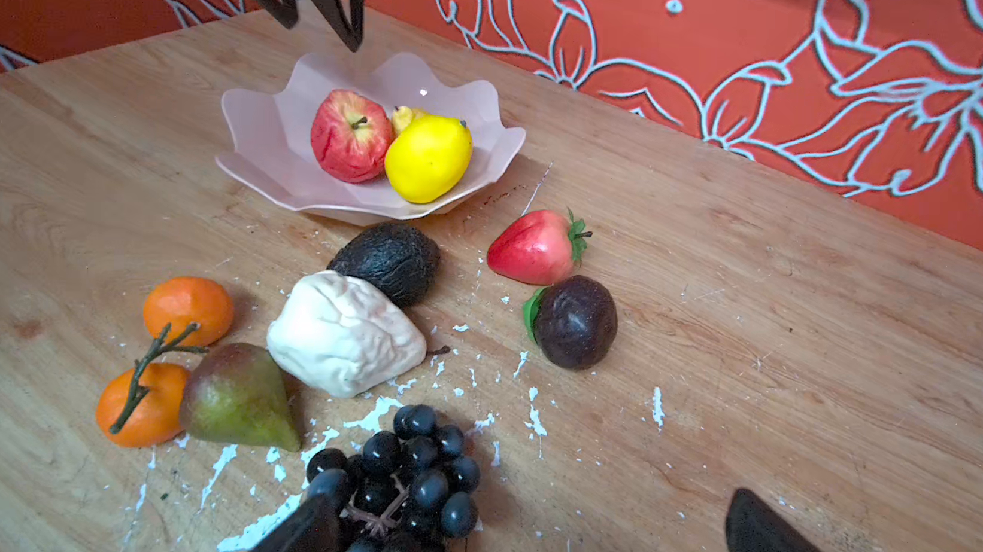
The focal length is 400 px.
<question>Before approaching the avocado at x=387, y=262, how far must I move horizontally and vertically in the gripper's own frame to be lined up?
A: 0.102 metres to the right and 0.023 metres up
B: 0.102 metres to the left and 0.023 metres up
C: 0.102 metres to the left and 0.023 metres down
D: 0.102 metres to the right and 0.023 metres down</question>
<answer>C: 0.102 metres to the left and 0.023 metres down</answer>
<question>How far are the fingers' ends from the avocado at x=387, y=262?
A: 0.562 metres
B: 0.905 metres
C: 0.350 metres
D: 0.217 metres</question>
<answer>D: 0.217 metres</answer>
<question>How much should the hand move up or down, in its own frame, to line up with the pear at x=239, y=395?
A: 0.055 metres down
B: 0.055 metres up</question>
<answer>A: 0.055 metres down</answer>
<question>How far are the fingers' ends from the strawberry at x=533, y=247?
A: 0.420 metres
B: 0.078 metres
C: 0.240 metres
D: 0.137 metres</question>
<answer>C: 0.240 metres</answer>
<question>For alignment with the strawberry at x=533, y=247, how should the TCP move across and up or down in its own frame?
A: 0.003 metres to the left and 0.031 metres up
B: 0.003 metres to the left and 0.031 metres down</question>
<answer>B: 0.003 metres to the left and 0.031 metres down</answer>
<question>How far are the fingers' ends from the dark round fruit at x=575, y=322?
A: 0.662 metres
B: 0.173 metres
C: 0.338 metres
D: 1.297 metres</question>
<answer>B: 0.173 metres</answer>
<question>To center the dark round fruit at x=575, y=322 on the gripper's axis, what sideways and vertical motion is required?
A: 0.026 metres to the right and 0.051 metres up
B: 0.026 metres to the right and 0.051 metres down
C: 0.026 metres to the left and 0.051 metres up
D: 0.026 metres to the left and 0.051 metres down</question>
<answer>B: 0.026 metres to the right and 0.051 metres down</answer>
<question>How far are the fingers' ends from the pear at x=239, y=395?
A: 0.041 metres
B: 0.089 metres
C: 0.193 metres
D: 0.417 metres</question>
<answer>C: 0.193 metres</answer>
